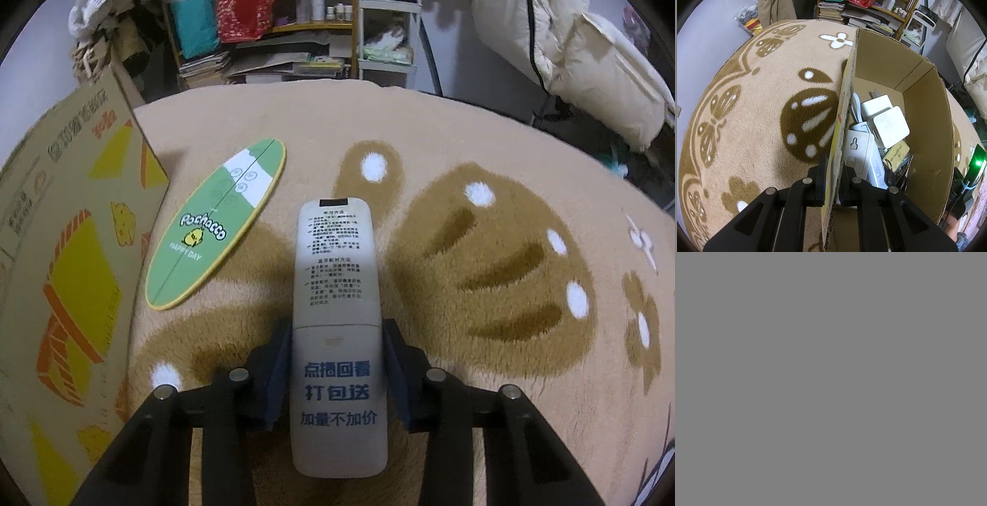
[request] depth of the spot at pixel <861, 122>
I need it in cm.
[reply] approx. 17.3 cm
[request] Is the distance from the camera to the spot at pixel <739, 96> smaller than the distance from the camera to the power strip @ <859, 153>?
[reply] no
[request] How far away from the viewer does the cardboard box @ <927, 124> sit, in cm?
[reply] approx. 14.7 cm
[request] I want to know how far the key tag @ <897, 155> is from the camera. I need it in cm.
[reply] approx. 15.6 cm
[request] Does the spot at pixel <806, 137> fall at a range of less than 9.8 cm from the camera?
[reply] no
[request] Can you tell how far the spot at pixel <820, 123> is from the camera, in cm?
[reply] approx. 18.5 cm
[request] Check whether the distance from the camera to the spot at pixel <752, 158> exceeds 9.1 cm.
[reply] yes
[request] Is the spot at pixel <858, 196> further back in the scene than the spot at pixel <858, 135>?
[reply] no
